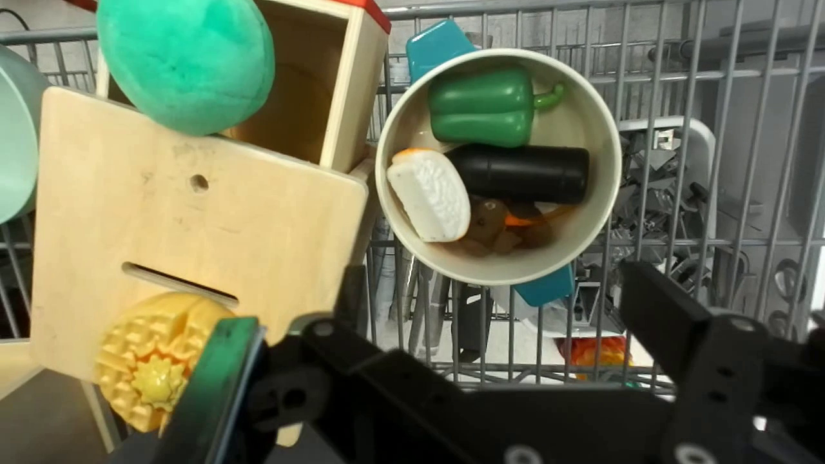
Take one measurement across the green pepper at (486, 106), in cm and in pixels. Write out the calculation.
Real span ≈ 6.9 cm
Edges: (429, 106), (552, 106)
Span in the image = 552 − 429 = 123 px
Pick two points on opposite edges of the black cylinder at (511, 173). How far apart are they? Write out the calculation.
Real span ≈ 7.4 cm
Edges: (458, 172), (589, 175)
Span in the image = √((589 − 458)² + (175 − 172)²) = 131 px
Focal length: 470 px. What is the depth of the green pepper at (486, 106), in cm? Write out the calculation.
Distance = focal length × real span / span in the image = 470 × 6.9 / 123 = 26.4 cm
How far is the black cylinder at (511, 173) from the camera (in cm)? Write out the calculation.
Distance = focal length × real span / span in the image = 470 × 7.4 / 131 = 26.5 cm
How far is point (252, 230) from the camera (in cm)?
21.8
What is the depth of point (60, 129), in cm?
21.2
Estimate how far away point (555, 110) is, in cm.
26.7
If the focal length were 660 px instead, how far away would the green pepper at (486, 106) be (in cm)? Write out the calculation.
Distance = focal length × real span / span in the image = 660 × 6.9 / 123 = 37.0 cm
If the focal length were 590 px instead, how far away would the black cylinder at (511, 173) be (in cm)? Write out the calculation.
Distance = focal length × real span / span in the image = 590 × 7.4 / 131 = 33.3 cm
